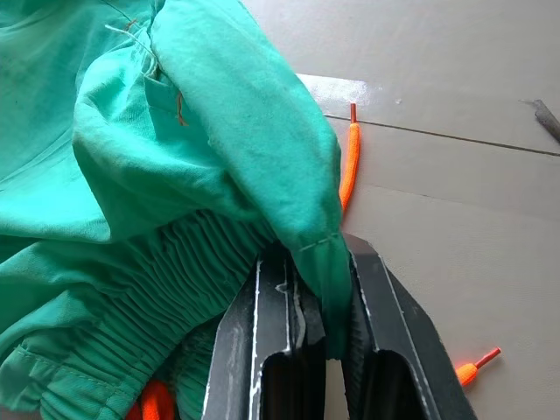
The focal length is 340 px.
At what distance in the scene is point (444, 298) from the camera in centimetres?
13.1

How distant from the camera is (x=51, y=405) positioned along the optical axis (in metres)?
0.098

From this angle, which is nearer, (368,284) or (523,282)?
(368,284)

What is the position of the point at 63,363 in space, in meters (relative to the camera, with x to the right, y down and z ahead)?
(-0.065, 0.046, 0.102)

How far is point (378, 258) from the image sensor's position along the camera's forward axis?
0.072m

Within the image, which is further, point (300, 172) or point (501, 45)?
point (501, 45)

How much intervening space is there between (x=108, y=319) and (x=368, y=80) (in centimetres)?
15.2

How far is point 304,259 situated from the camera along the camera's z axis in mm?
64

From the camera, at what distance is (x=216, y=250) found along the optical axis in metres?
0.098

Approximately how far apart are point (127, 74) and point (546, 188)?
0.539 feet

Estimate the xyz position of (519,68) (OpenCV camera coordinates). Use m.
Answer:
(0.108, -0.065, 0.152)

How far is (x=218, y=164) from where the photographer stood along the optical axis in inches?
3.11

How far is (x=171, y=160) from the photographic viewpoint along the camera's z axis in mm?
82

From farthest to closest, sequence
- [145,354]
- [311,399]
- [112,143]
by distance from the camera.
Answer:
[145,354] → [112,143] → [311,399]

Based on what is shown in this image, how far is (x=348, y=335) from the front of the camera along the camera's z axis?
6.7 cm

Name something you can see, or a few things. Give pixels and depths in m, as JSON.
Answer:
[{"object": "gathered waistband", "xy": [175, 263], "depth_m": 0.102}]

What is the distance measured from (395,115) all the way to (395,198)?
0.041m

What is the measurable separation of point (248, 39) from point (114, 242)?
68mm
